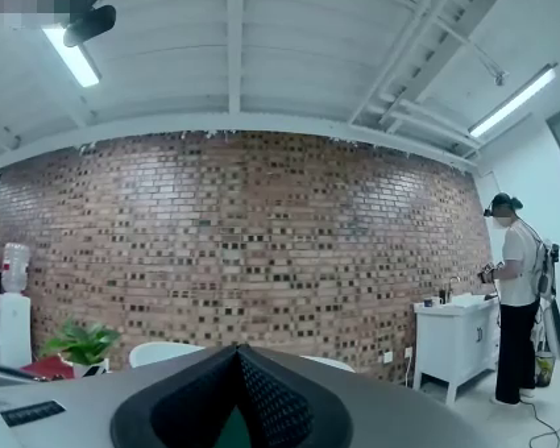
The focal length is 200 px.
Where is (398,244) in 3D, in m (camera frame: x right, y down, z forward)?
(1.375, 0.210, 2.220)

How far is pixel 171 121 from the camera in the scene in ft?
6.685

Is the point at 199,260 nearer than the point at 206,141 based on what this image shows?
Yes

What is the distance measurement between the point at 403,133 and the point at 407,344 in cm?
302.4

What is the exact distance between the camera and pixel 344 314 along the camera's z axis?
1.818 metres

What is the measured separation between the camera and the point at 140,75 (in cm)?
167.5

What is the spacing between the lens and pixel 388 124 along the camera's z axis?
9.261 ft

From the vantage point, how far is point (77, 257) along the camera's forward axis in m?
1.327

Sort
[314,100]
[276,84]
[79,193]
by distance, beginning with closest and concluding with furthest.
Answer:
[79,193]
[276,84]
[314,100]

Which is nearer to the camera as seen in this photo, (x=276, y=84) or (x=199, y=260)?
(x=199, y=260)

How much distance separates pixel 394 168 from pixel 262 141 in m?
1.787

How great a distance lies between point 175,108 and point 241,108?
0.897 meters

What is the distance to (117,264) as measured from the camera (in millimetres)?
1430

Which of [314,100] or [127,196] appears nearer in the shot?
[127,196]

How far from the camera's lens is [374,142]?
8.610 feet

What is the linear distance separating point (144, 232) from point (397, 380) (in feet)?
10.219

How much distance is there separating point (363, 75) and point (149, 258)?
3.135m

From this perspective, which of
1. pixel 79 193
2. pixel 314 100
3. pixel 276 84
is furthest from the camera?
pixel 314 100

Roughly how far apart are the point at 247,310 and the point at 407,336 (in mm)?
1847

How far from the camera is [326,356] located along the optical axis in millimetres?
1664

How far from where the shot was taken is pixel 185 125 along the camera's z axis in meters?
2.054

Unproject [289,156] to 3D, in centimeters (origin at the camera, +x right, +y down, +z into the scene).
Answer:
(11.5, -75.3, 220.9)

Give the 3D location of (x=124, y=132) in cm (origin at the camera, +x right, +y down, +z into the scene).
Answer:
(-180.9, -118.0, 186.2)
